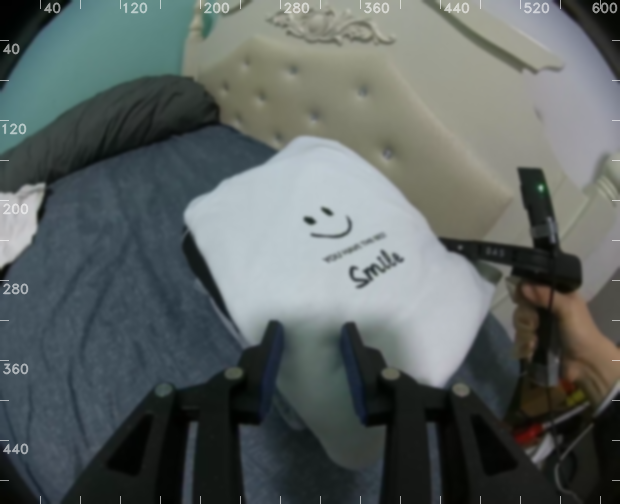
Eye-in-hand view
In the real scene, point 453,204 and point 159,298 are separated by 49.2 cm, point to point.
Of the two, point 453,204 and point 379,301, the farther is point 453,204.
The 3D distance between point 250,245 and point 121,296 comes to 26.5 cm.
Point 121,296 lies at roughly 26.9 cm from the camera.
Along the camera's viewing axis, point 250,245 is 16.3 cm out.
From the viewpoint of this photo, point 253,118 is 56.3 cm away.
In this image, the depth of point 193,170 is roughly 48.2 cm.
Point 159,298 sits 28.7 cm from the camera.
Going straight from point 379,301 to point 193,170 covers 52.7 cm.
